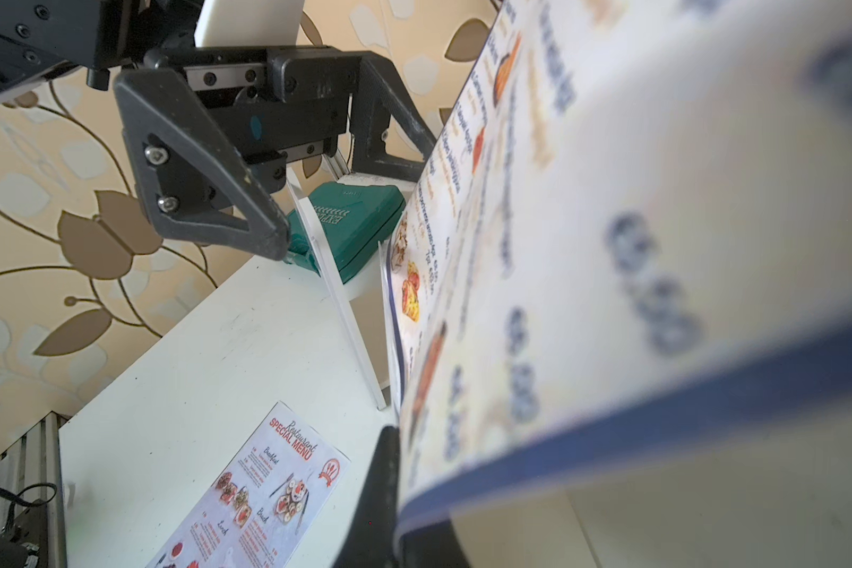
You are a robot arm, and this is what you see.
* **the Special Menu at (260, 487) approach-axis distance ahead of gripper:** 16.5 centimetres
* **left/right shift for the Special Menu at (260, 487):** Left by 14.7 centimetres
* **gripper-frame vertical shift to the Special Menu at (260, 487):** Down by 29.5 centimetres
